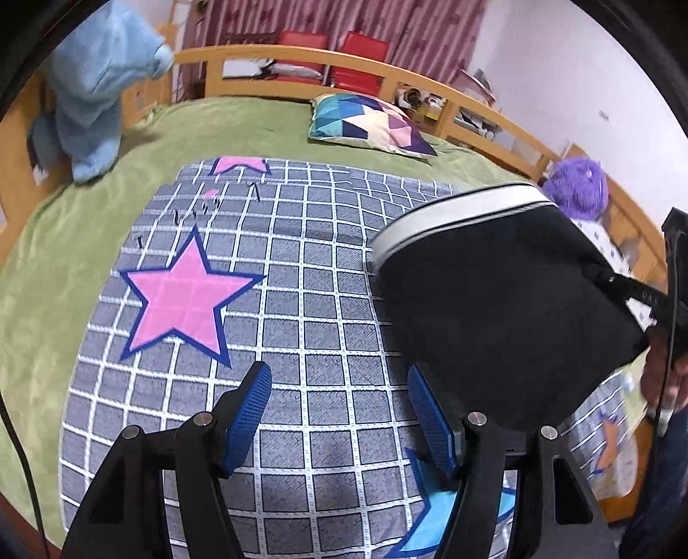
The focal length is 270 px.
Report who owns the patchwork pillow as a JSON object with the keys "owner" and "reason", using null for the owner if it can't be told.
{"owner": null, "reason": "A photo can't show who owns the pillow."}
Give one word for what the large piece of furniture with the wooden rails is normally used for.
Sleeping
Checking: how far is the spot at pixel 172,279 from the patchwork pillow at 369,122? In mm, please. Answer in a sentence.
The vector from the spot at pixel 172,279 to the patchwork pillow at 369,122 has a length of 620 millimeters.
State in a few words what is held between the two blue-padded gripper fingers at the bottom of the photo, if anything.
Nothing, the fingers are open
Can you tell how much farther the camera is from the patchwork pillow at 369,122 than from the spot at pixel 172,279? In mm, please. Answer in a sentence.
From the camera, the patchwork pillow at 369,122 is more distant than the spot at pixel 172,279 by 332 millimeters.
